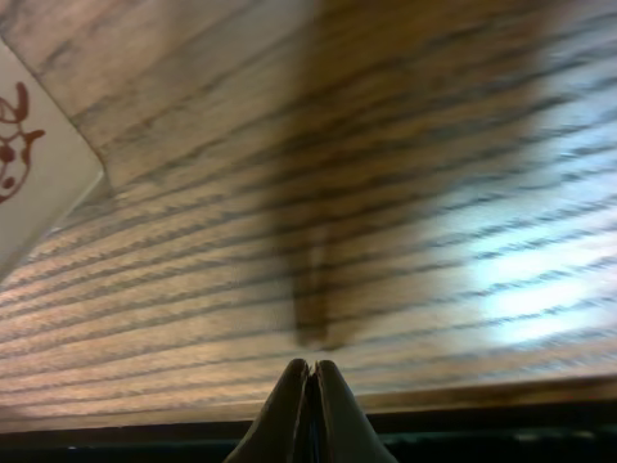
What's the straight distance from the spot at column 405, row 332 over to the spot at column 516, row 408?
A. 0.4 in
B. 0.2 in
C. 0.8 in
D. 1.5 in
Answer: D. 1.5 in
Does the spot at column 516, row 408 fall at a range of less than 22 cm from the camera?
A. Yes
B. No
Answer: A. Yes
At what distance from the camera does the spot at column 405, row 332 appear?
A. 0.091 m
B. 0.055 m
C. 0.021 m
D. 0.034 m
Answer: A. 0.091 m
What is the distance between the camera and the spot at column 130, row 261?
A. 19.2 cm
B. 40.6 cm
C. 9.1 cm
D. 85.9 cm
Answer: C. 9.1 cm
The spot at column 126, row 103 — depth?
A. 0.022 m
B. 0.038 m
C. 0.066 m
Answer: C. 0.066 m
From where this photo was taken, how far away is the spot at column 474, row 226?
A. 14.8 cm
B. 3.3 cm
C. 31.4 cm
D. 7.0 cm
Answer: D. 7.0 cm
